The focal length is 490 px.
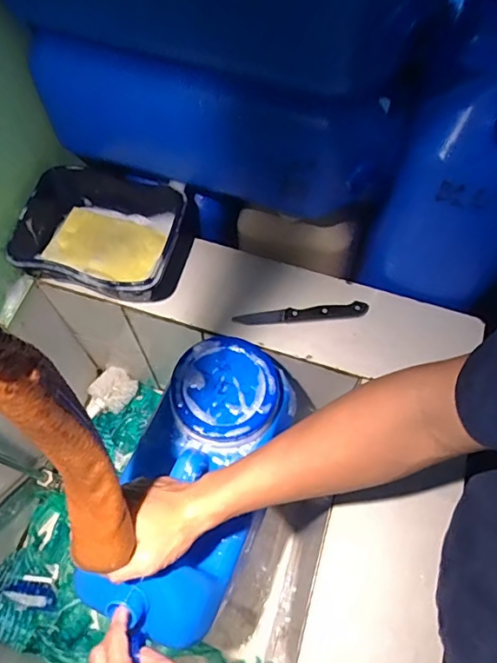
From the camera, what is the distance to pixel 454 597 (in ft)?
1.357

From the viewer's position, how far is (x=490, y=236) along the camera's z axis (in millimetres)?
557

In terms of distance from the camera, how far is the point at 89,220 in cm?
68.1

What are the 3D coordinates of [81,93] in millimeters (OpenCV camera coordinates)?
(-195, -277, 571)

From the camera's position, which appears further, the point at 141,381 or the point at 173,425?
the point at 141,381

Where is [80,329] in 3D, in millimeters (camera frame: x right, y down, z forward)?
(-284, -3, 821)

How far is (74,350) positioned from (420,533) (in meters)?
0.671

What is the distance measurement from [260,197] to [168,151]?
0.412ft

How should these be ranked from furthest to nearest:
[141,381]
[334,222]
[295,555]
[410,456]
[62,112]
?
[141,381], [295,555], [334,222], [62,112], [410,456]

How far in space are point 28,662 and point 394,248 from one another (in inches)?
33.10

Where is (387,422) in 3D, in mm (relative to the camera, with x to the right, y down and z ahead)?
(111, 73, 393)

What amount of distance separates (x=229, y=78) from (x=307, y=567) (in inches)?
29.80

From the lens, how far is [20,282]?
0.667 m

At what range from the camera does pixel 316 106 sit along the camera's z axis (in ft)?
1.626

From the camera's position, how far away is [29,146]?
63.4 cm

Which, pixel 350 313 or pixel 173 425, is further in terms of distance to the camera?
pixel 350 313

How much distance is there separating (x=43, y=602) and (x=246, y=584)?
344 millimetres

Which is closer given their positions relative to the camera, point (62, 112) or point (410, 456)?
point (410, 456)

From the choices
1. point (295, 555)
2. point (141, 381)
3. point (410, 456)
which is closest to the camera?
point (410, 456)

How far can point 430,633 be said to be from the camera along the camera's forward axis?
0.511 m

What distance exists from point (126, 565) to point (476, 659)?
0.941ft

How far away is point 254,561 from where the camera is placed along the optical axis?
2.840 ft

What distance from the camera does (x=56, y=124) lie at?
2.026ft
